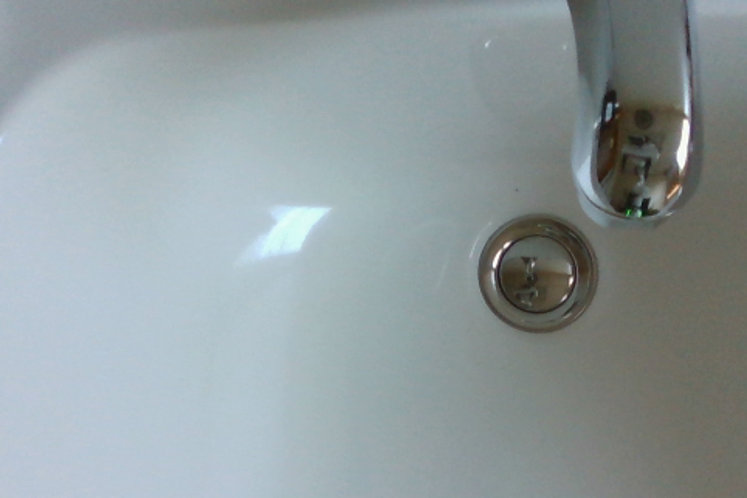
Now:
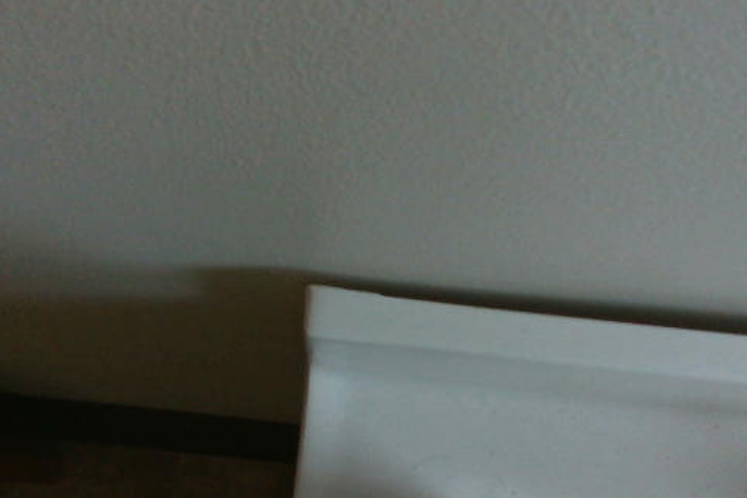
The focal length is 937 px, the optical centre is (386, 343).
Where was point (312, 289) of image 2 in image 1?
out of view
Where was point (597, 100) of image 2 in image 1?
out of view
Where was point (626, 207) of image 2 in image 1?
out of view
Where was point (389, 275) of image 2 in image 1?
out of view
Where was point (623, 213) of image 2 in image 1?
out of view
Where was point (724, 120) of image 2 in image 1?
out of view
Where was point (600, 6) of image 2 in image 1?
out of view
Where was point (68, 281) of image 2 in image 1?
out of view
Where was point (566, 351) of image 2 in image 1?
out of view
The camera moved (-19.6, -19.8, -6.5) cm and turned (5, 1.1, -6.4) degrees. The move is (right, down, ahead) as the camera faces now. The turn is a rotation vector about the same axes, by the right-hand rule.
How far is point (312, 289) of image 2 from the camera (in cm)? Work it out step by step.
In image 1: out of view, so can't triangulate
Depth by eye ≈ 33.1 cm
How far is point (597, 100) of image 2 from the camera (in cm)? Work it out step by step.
In image 1: out of view, so can't triangulate
Depth by eye ≈ 20.3 cm
